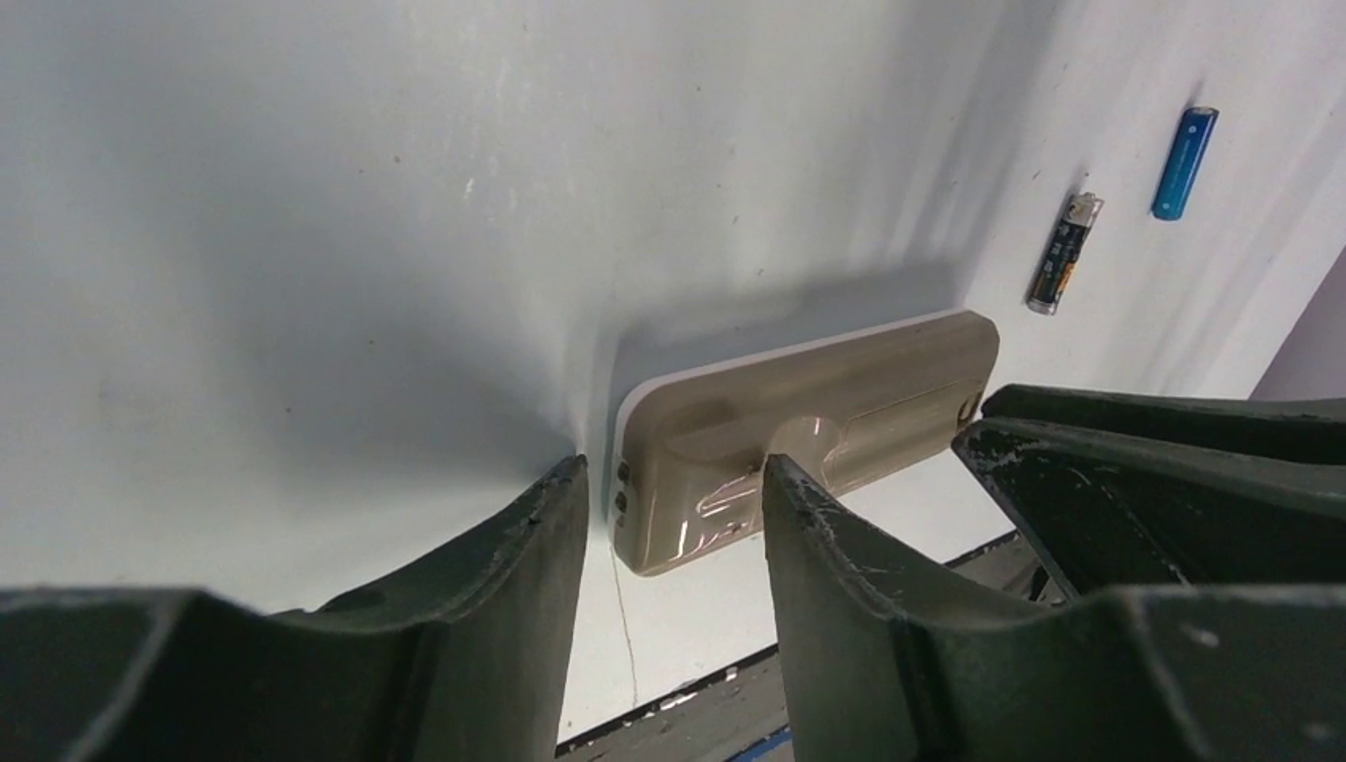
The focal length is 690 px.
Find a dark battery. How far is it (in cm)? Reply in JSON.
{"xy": [1081, 207], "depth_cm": 22.9}
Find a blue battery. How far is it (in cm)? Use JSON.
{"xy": [1199, 118], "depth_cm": 25.4}
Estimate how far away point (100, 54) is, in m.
0.077
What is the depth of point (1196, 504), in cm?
15.0
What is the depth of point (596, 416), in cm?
14.8
